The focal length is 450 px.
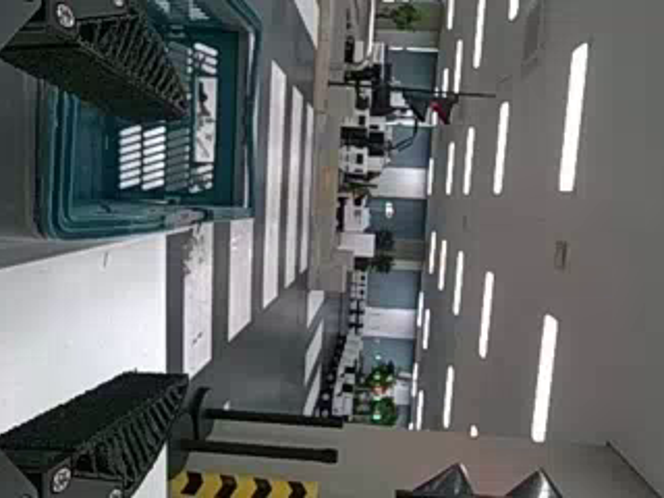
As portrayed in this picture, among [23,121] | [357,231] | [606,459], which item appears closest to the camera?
[23,121]

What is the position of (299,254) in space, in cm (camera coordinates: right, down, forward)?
(-41.4, 6.8, 594.9)

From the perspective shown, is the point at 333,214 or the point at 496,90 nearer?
the point at 496,90

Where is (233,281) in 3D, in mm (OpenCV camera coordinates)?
(-713, 235, 3323)

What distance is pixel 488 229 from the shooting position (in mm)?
6631

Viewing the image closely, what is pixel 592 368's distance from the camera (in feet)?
10.61

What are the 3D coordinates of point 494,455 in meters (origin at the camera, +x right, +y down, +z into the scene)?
(1.036, 1.315, 2.803)

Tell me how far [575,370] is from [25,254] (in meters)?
3.96

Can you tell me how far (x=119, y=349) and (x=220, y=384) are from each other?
110.45 inches

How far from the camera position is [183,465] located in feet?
8.25

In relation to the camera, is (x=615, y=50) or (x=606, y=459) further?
(x=615, y=50)

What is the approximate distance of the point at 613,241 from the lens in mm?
3070

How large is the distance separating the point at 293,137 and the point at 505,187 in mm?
2883

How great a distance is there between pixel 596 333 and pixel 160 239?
11.351 ft

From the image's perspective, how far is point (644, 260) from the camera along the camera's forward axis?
8.819ft

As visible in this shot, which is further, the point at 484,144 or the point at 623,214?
the point at 484,144

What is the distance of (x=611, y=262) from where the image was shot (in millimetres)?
3093

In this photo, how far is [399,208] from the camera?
1137.5 cm

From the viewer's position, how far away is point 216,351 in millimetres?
3066

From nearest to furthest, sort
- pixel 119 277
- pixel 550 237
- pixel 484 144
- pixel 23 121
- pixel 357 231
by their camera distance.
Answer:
1. pixel 23 121
2. pixel 119 277
3. pixel 550 237
4. pixel 484 144
5. pixel 357 231

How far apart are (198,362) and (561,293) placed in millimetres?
3086

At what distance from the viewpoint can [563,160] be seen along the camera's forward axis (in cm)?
397.6

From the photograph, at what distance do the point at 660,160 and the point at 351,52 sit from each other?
6.59 m
